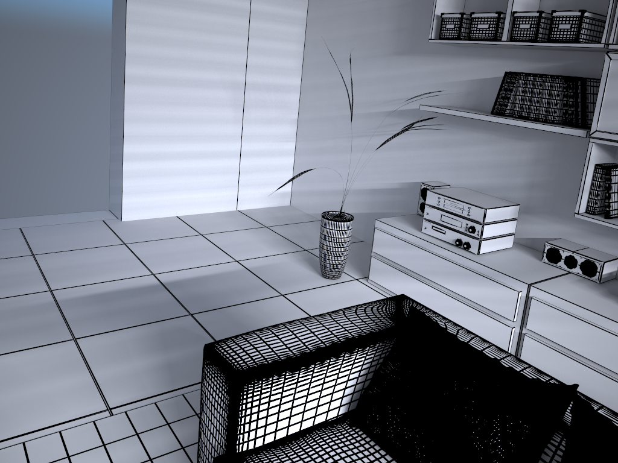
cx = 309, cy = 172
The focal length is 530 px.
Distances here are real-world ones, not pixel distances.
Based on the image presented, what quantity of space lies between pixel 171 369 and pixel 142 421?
14.6 inches

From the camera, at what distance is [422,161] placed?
12.8 ft

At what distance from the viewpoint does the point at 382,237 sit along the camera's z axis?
345cm

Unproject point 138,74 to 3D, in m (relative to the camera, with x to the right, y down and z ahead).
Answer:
(-1.35, -0.78, 4.21)

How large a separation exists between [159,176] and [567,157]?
3.11 m

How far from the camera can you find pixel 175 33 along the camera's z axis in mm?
4305

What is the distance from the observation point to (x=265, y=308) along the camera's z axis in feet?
10.2

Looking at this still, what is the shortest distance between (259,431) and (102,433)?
2.56 feet

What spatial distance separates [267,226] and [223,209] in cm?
54

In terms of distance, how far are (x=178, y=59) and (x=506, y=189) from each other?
2730 millimetres

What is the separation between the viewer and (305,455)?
157 centimetres

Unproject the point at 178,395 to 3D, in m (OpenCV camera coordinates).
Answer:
(-0.55, 0.94, 2.25)

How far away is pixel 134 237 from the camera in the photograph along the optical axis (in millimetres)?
4040

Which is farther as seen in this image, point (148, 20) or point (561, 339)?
point (148, 20)

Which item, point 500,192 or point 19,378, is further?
point 500,192

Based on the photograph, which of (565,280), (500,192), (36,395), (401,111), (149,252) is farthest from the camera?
(401,111)

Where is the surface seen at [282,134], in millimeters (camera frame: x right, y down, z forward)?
(-258, -363, 5114)

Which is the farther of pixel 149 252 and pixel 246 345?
pixel 149 252

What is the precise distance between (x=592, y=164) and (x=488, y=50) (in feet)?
3.54

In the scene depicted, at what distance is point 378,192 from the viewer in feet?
14.1

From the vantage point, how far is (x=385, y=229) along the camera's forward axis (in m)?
3.46

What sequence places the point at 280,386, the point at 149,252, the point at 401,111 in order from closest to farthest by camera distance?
the point at 280,386
the point at 149,252
the point at 401,111

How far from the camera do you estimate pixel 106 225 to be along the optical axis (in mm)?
4264
